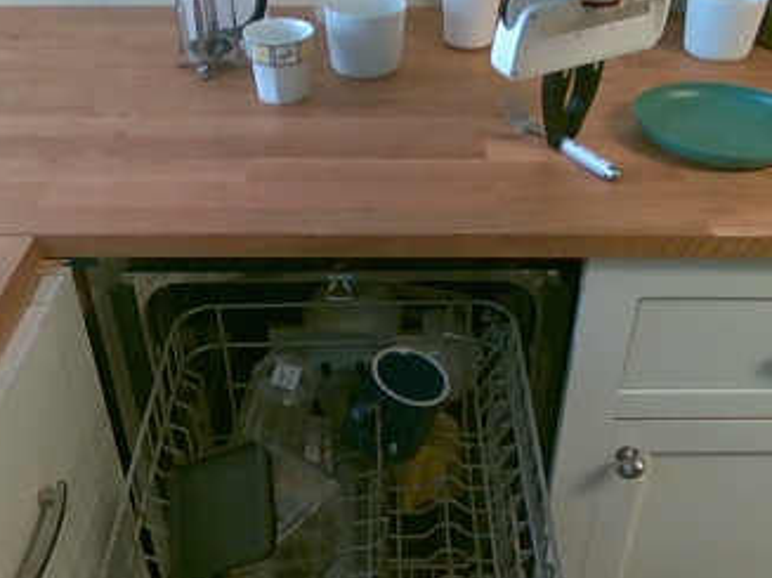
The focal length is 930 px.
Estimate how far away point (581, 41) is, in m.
0.906
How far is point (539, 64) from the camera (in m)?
0.895
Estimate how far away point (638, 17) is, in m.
0.928
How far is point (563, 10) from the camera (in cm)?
87.0
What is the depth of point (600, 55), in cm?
93.2
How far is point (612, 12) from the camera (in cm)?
90.9
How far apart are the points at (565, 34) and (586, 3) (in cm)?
3.3
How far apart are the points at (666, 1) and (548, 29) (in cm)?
14.2
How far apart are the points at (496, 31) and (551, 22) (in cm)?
5.1
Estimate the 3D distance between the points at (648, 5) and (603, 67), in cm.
7.1
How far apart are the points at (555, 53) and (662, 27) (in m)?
0.136
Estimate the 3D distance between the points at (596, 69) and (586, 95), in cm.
2.8
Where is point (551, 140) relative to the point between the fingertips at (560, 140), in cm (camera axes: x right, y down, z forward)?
-1.4, 0.4, -2.1
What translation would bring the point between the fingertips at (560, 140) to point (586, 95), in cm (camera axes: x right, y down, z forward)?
2.0, -3.9, -3.6
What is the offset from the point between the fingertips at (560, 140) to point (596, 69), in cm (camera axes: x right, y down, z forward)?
2.6, -6.1, -5.2
